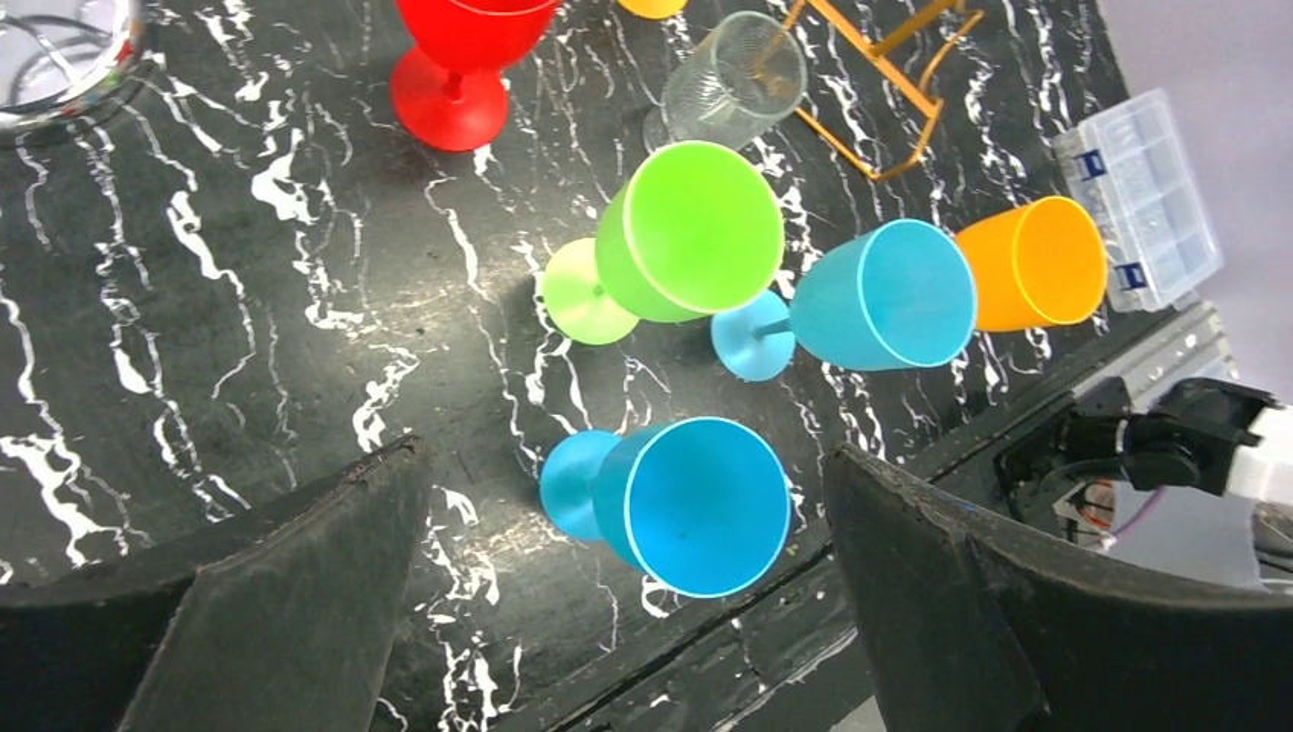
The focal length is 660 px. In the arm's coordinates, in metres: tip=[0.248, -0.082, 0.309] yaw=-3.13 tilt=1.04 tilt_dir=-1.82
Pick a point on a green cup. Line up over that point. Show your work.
Green cup: pixel (688, 244)
Where the gripper would land: (443, 447)
Offset right in the image ≈ 0.112 m
Offset up in the image ≈ 0.113 m
Image right, in the arm's axes = (cos(yaw), sin(yaw)) = (cos(-3.13), sin(-3.13)) = (-1.000, -0.012)
Image up, in the arm's axes = (-sin(yaw), cos(yaw)) = (0.012, -1.000)
Move = offset right × image right + offset up × image up = 0.112 × (-1.000, -0.012) + 0.113 × (0.012, -1.000) = (-0.111, -0.114) m
Target = tip + move = (0.248, -0.082) + (-0.111, -0.114) = (0.137, -0.196) m
Length of the move = √((-0.111)² + (-0.114)²) = 0.159 m
Lined up to begin with (within 0.02 m)? 0.159 ≥ 0.02, so no
